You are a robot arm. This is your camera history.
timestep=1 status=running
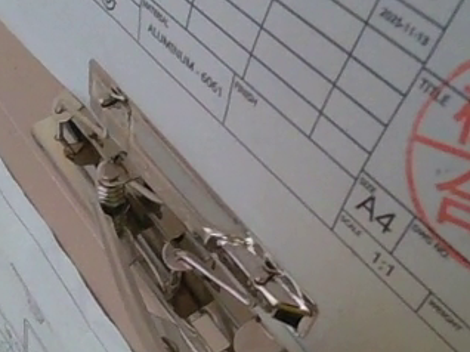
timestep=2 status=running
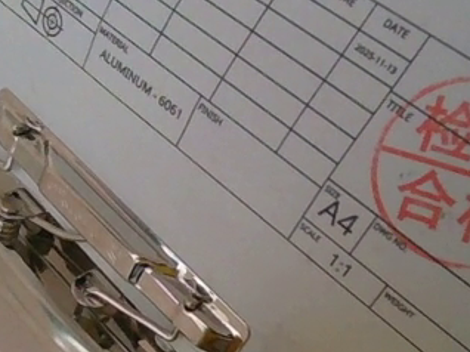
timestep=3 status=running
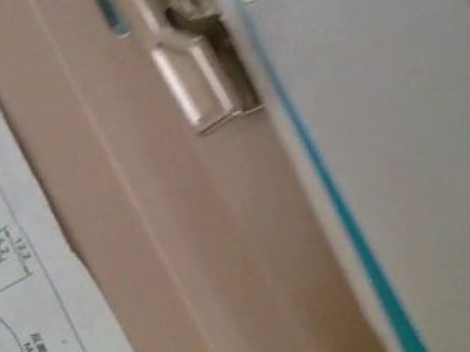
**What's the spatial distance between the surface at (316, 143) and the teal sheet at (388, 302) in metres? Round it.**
0.03 metres

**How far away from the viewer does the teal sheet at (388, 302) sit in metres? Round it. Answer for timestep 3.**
0.10 metres

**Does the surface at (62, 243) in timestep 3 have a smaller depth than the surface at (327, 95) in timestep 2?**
Nope

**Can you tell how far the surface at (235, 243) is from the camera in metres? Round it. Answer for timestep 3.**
0.11 metres

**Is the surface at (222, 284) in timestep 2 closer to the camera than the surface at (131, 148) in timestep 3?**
Yep

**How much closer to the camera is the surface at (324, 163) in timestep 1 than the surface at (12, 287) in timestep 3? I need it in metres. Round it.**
0.06 metres

